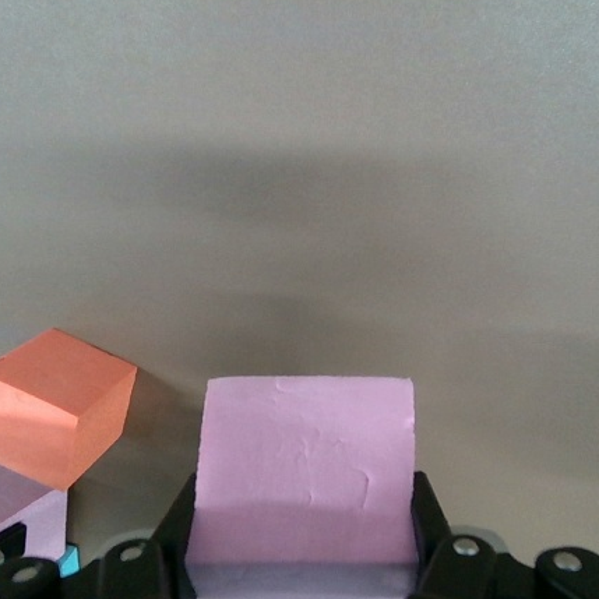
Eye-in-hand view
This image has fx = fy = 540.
> Would moving the gripper leftward in the image take it from the orange block seen at (52,400) toward the pale pink block seen at (306,468)?
No
> If the orange block seen at (52,400) is dragged toward the pale pink block seen at (306,468), which side of the orange block seen at (52,400) trails, right or left?
Left
